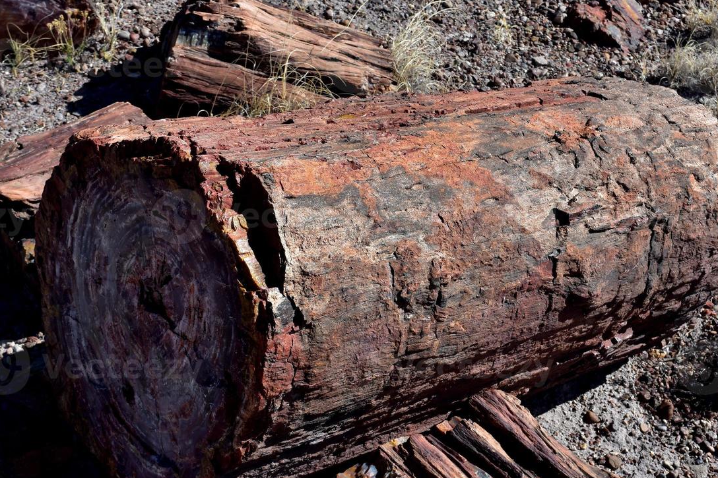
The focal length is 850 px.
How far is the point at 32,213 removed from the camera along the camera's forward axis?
3.31 meters

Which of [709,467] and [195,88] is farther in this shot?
[195,88]

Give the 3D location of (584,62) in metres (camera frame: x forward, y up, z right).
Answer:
(5.03, 1.05, 1.35)

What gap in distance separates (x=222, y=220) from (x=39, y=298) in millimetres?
1618

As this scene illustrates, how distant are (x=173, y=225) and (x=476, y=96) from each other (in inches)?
48.7

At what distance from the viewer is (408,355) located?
2.20 meters

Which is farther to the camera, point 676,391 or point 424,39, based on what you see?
point 424,39

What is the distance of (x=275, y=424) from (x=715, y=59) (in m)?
4.10

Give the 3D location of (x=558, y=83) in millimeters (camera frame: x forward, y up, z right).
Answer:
(3197, 590, 756)

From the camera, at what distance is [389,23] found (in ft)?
16.5

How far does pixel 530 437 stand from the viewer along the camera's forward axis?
2.55 metres

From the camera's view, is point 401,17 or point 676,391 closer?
point 676,391

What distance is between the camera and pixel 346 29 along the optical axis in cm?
443

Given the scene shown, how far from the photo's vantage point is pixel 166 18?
479 centimetres

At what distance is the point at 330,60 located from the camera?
422cm

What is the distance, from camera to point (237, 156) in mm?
2065

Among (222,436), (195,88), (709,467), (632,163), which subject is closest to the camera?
(222,436)

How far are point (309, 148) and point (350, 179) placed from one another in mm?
170

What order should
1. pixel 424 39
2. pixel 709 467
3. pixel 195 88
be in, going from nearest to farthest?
pixel 709 467, pixel 195 88, pixel 424 39

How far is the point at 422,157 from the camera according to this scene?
228 centimetres

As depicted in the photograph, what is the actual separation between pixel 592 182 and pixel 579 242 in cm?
20

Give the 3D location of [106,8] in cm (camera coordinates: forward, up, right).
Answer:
(478, 127, -139)

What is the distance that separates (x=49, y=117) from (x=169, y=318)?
2345 mm
